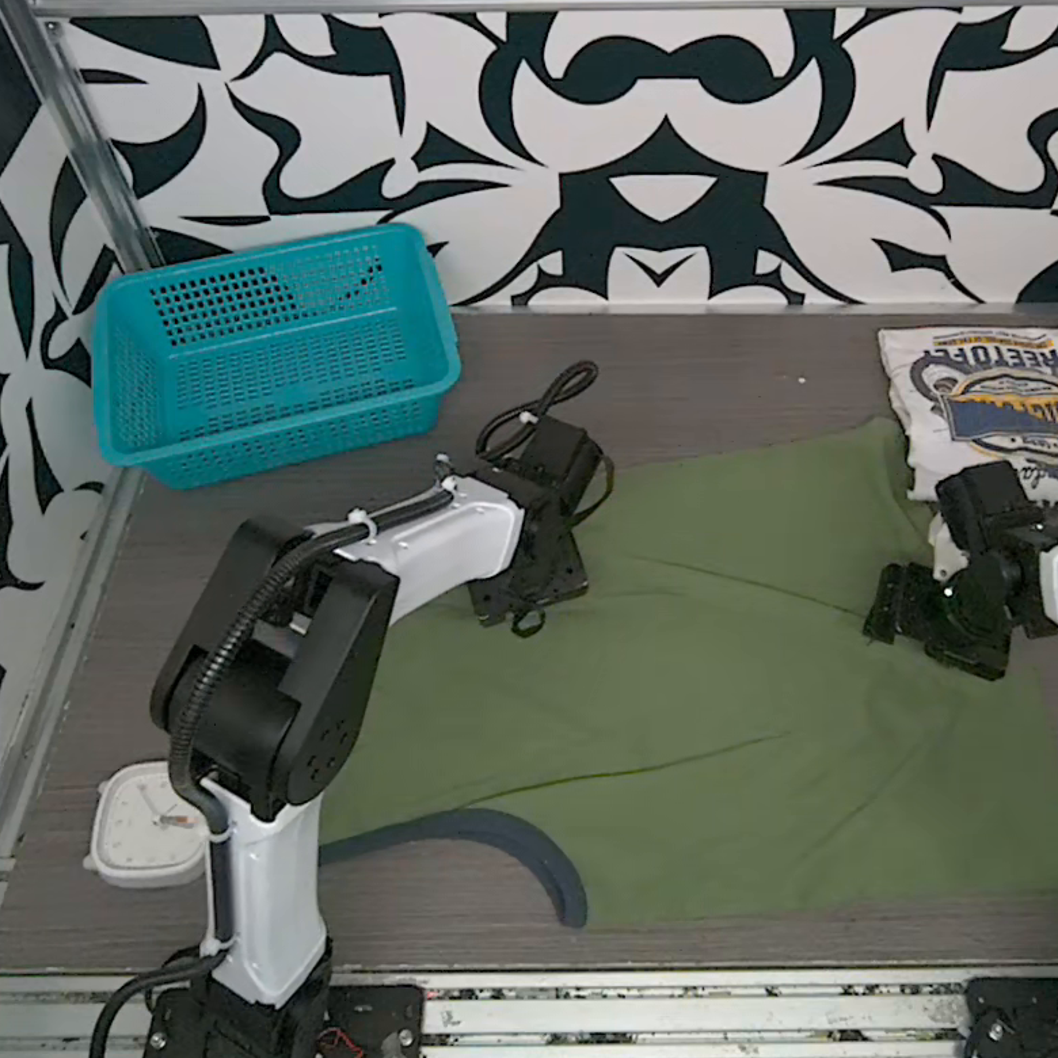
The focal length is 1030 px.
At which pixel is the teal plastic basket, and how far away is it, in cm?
(210, 368), 118.3 cm
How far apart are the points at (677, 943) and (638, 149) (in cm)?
76.7
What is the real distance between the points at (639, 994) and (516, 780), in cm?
18.8
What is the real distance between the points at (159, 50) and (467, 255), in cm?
37.9
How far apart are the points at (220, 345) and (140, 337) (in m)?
0.084
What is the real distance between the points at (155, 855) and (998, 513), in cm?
70.8
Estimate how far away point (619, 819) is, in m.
0.854
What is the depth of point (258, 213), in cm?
117.8
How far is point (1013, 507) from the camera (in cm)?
77.7
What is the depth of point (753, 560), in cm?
101.6
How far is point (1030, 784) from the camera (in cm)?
86.3
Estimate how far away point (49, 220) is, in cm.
103.8
